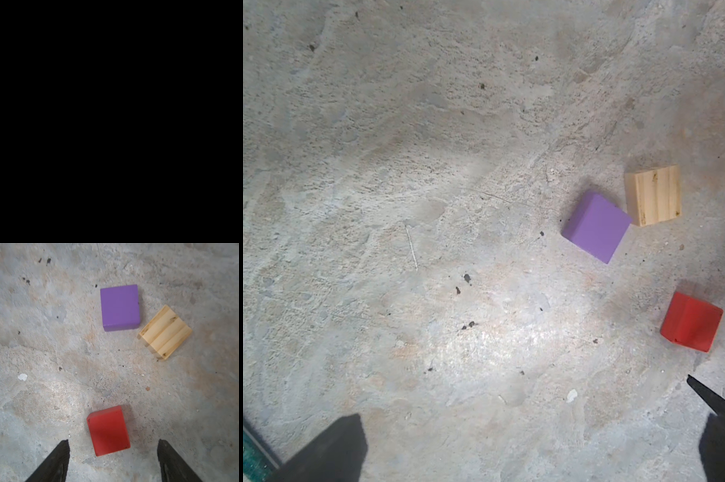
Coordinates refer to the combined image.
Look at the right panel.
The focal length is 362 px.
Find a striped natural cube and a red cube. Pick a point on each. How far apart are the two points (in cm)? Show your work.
Striped natural cube: at (653, 195), depth ≈ 21.6 cm
Red cube: at (690, 321), depth ≈ 23.7 cm
Gap across the image ≈ 8.1 cm
Depth gap = 23.7 − 21.6 = 2.1 cm
Straight-line distance = √(gap across the image² + depth gap²) = √(8.1² + 2.1²) = 8.4 cm
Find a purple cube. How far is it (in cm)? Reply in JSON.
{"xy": [596, 227], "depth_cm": 20.9}
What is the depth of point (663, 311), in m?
0.248
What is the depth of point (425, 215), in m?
0.197
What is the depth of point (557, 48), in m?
0.202
